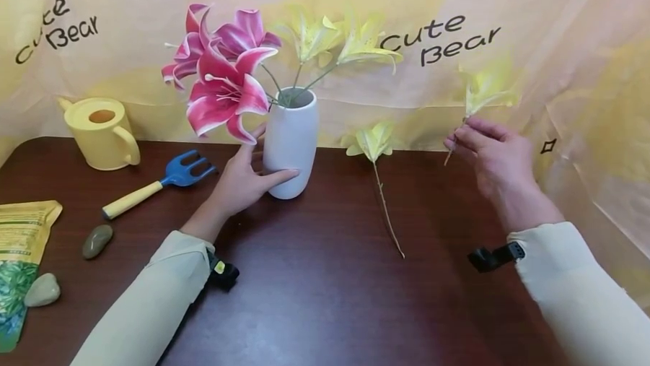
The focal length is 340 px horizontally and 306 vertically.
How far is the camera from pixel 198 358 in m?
0.444

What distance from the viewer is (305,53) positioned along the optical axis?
18.45 inches

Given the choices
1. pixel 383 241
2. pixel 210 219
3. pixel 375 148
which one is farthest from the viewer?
pixel 375 148

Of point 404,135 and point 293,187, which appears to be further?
point 404,135

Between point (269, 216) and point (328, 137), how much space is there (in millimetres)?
222

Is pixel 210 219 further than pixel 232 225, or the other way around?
pixel 232 225

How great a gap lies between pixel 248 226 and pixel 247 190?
12.2 centimetres

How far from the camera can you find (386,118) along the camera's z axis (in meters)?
0.674

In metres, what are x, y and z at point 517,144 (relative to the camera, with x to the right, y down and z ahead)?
(0.254, -0.059, 0.487)

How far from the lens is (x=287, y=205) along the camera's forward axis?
631mm

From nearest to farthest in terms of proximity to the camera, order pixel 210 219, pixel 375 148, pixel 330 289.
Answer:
pixel 210 219 → pixel 330 289 → pixel 375 148

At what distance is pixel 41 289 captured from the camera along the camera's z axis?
0.432m

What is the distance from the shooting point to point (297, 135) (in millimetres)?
487

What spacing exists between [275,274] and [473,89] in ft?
1.418

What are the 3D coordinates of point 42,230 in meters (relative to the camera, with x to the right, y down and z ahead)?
(-0.439, 0.084, 0.489)

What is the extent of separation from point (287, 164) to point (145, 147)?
13.79 inches

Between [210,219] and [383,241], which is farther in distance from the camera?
[383,241]

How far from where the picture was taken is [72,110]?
530 mm

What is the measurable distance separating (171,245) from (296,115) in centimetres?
25.1

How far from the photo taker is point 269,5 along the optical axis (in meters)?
0.471

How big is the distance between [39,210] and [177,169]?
226 millimetres

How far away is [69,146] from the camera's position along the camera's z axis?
25.00 inches

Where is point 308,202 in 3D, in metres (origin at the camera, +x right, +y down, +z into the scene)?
(-0.031, 0.040, 0.645)
